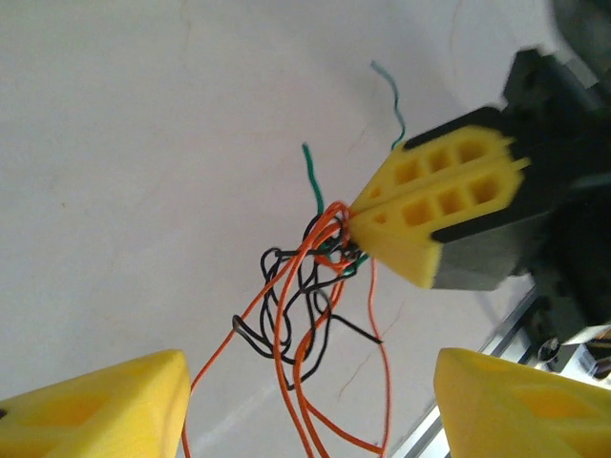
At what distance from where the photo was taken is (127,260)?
0.22m

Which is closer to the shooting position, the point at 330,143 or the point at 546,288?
the point at 546,288

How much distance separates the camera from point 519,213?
11.7 centimetres

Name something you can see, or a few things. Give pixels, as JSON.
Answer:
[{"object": "cables", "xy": [305, 286]}]

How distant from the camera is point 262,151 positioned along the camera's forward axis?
0.27m

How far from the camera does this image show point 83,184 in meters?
0.22

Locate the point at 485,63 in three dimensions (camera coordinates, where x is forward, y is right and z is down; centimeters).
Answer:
(41.2, 19.8, -18.3)

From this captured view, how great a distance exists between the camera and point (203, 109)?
25.8 centimetres

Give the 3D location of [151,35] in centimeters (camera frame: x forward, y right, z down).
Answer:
(24.9, -10.4, -12.9)

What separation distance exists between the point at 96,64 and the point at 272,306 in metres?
0.19

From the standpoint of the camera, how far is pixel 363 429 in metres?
0.28

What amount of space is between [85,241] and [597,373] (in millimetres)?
523

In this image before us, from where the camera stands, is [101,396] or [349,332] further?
[349,332]

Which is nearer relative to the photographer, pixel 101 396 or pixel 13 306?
pixel 101 396

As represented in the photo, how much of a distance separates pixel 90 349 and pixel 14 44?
0.587ft

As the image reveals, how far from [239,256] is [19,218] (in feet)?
0.41

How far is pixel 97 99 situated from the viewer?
0.23 m

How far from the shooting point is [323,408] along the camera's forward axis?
265 millimetres
